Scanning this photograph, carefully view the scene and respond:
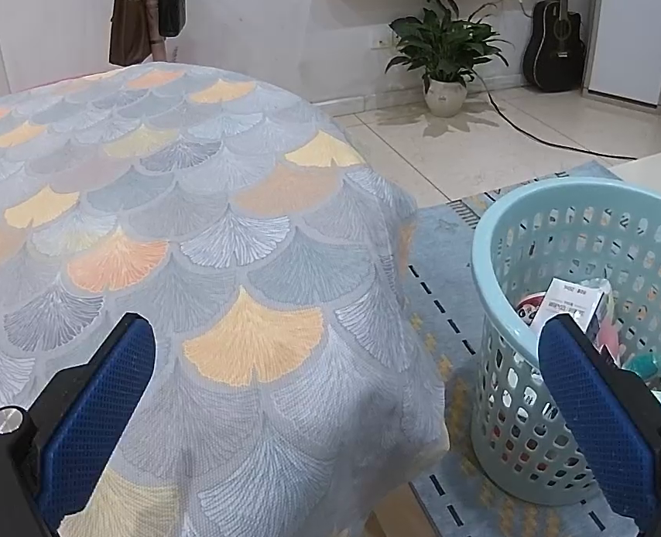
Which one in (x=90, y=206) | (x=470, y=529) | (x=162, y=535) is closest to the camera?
(x=162, y=535)

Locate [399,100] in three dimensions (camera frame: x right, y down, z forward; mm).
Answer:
(325, -785, 2129)

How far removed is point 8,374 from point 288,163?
202mm

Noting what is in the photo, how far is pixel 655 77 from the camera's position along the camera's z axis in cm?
201.9

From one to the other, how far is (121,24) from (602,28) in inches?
91.21

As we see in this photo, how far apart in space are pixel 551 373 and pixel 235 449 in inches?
4.19

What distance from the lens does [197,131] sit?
332 millimetres

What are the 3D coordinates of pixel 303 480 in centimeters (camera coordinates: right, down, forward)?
(-1.0, 7.4, 15.5)

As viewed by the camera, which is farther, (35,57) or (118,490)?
(35,57)

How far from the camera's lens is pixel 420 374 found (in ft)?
0.725

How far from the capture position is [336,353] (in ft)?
0.613

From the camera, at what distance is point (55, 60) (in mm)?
1508

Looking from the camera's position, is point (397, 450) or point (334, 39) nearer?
point (397, 450)

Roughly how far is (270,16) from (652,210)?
1.717 meters

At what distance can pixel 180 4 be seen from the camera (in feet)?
4.463

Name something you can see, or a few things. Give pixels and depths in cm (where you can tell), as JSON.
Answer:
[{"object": "counter", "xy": [80, 247], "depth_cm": 24.1}, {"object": "basket", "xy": [622, 309], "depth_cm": 44.9}, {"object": "patterned rug", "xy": [514, 525], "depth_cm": 40.8}, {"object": "trash", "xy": [572, 305]}]

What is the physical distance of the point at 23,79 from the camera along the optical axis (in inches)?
59.15

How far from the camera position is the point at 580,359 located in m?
0.087
